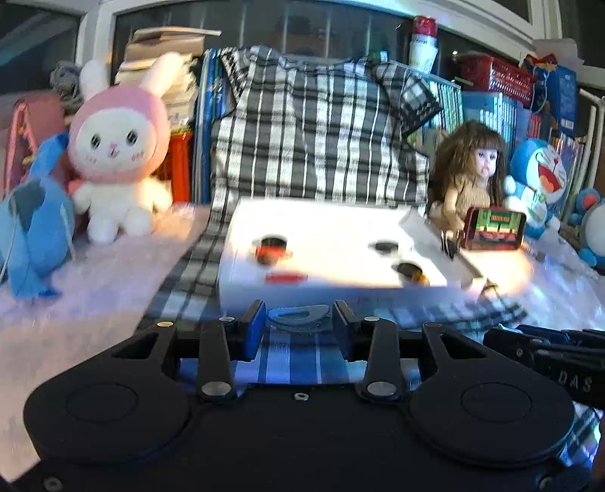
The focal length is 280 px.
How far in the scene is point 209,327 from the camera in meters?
0.092

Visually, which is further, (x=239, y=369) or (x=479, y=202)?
(x=479, y=202)

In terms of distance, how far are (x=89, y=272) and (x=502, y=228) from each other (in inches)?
26.06

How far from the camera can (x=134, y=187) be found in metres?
0.376

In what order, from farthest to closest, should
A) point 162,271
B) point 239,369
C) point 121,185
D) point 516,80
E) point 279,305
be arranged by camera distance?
1. point 516,80
2. point 121,185
3. point 162,271
4. point 279,305
5. point 239,369

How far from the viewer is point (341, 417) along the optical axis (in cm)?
5.1

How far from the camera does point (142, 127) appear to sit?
324 millimetres

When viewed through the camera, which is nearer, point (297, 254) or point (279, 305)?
point (279, 305)

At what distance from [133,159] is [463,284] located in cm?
45.4

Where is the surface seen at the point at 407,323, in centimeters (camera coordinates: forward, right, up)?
(25.9, 10.7, -8.5)

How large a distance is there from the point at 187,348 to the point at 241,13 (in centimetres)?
85.8

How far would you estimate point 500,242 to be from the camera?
0.433 metres

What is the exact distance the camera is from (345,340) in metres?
0.101

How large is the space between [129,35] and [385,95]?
0.737 metres

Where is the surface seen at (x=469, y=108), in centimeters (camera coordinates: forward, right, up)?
(53.5, 40.5, 30.9)

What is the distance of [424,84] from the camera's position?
402mm

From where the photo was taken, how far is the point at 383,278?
1.080 ft

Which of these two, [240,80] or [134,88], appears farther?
[240,80]

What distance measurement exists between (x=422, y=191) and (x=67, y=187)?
2.067 feet

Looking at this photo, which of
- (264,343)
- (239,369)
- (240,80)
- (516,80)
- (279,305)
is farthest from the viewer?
(516,80)

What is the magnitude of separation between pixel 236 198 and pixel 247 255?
0.453ft

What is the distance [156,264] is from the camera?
0.319 meters

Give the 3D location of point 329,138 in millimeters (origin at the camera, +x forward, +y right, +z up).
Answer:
(468, 51, 172)
